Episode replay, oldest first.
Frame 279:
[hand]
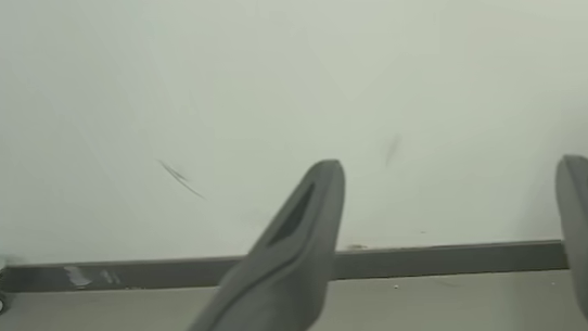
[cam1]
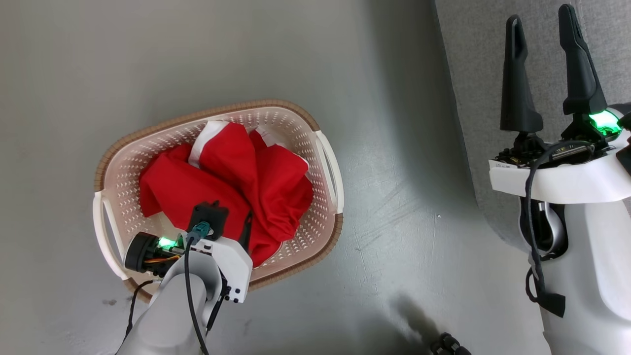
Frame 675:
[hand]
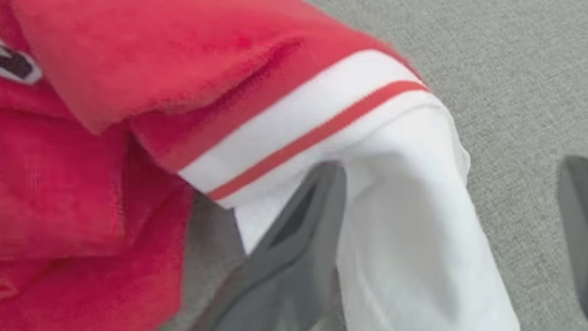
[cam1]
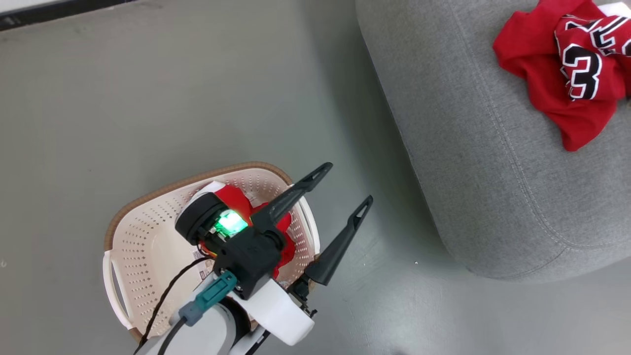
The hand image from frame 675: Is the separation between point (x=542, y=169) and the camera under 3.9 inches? nope
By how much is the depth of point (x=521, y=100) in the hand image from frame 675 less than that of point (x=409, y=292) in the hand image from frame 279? 18 inches
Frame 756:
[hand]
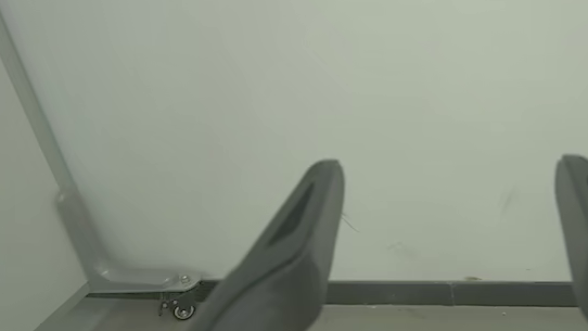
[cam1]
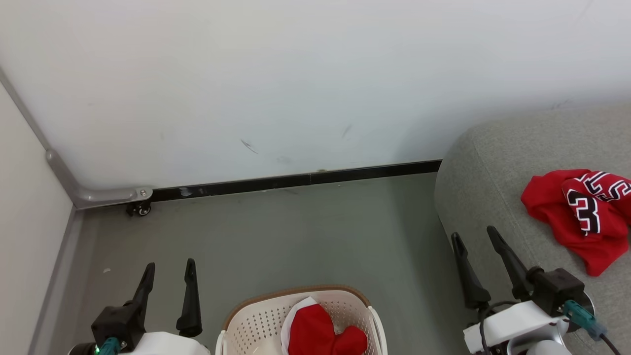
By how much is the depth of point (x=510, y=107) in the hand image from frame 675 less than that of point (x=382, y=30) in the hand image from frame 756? 19 inches
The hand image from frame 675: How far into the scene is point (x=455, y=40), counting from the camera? 11 inches
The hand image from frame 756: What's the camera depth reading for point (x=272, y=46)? 33 inches
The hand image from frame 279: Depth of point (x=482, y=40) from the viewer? 21 inches
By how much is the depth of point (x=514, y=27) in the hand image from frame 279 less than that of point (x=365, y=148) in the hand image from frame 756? 12 inches
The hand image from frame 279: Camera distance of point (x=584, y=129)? 22 inches
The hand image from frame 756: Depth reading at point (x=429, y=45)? 29 inches
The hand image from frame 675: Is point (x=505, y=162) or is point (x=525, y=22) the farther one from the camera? point (x=525, y=22)
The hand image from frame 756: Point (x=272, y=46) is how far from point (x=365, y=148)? 8 inches
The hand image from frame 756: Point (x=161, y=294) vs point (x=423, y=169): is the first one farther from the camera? yep
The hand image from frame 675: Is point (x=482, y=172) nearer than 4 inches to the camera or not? nope
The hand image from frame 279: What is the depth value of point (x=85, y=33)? 26 inches
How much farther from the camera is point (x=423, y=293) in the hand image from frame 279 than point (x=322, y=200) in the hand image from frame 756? 24 inches
